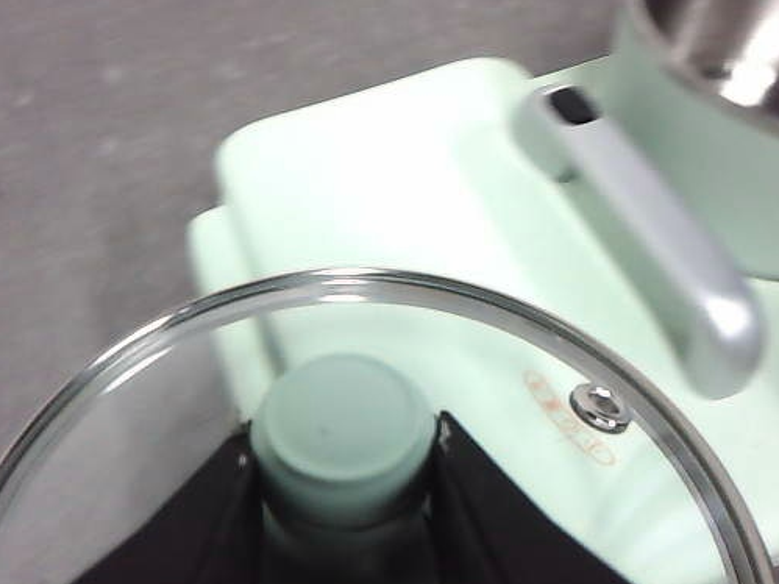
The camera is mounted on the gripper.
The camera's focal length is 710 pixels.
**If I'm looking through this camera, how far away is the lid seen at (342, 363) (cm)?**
~11 cm.

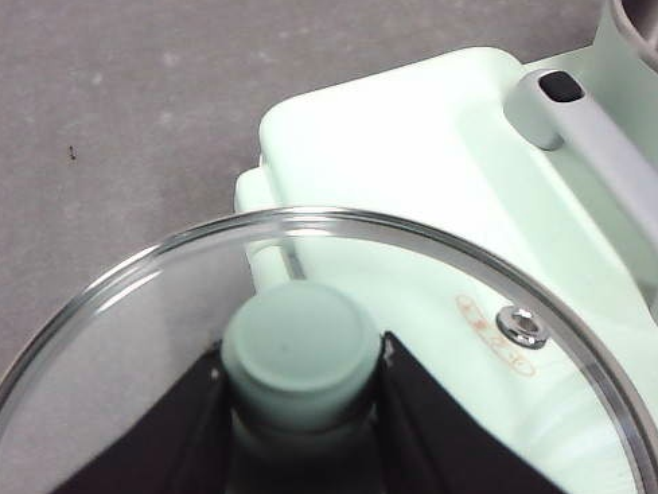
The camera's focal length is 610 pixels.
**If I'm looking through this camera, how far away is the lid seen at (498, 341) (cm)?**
~18 cm.

